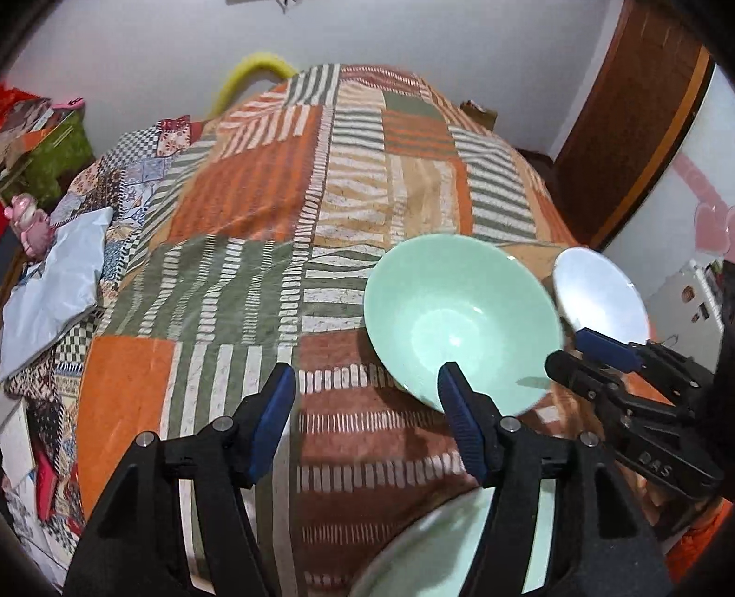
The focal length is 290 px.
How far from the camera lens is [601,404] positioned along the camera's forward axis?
99mm

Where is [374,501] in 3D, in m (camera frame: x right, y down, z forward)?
(0.004, 0.122, 0.139)

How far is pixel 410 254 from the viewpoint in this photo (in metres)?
0.202

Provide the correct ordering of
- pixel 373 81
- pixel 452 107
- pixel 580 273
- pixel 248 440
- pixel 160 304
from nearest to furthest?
pixel 248 440, pixel 160 304, pixel 580 273, pixel 373 81, pixel 452 107

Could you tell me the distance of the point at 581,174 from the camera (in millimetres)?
1496

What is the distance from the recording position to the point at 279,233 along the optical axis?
0.273 meters

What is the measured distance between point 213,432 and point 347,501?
0.112 m

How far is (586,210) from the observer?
5.011 feet

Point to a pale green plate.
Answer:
(460, 548)

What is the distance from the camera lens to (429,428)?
0.171 metres

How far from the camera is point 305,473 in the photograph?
14.9 cm

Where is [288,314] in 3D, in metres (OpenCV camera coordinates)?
(-0.061, 0.013, 0.217)

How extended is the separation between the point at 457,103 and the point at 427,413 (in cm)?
172.3

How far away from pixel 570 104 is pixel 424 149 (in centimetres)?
210.4

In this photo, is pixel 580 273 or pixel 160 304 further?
pixel 580 273

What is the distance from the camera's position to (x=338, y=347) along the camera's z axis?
20.4 centimetres

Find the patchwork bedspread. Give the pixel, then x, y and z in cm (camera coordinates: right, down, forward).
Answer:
(257, 196), at (-11.9, -11.0, 27.8)

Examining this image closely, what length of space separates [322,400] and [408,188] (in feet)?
0.869

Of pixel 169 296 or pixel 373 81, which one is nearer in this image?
pixel 169 296
